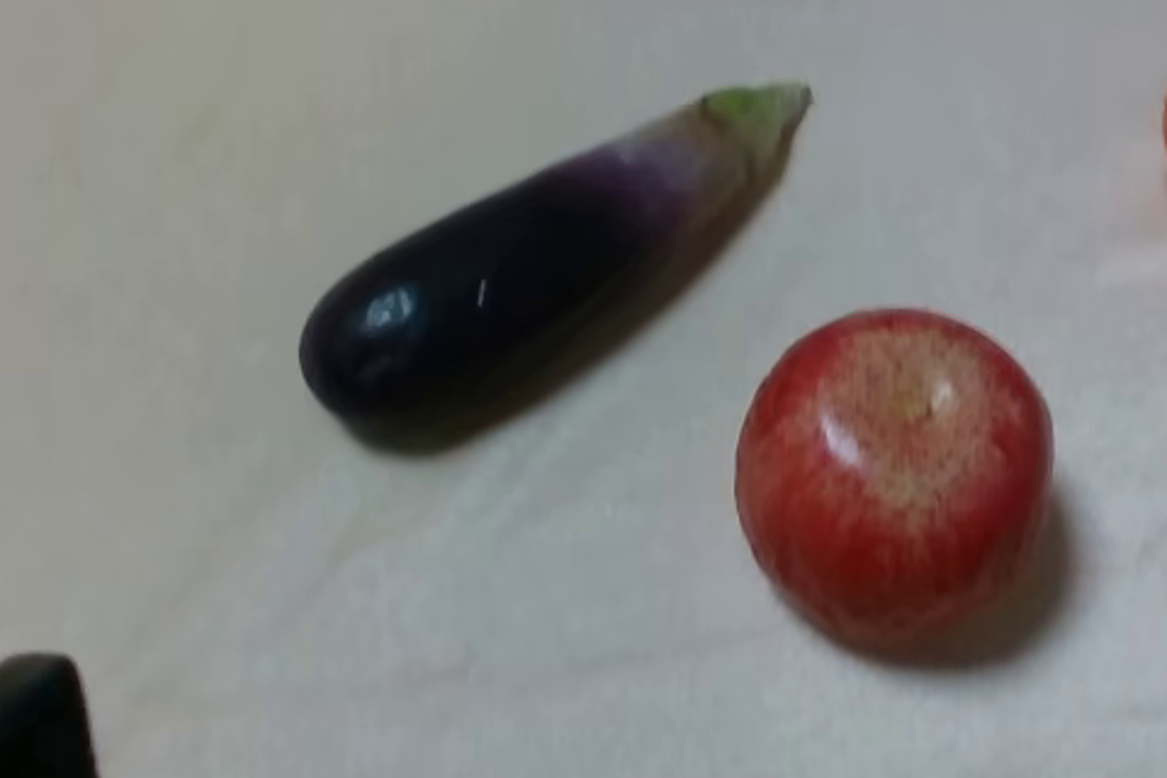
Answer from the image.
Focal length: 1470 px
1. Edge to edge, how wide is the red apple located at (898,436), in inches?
3.0 in
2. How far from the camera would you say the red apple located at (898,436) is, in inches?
12.9 in
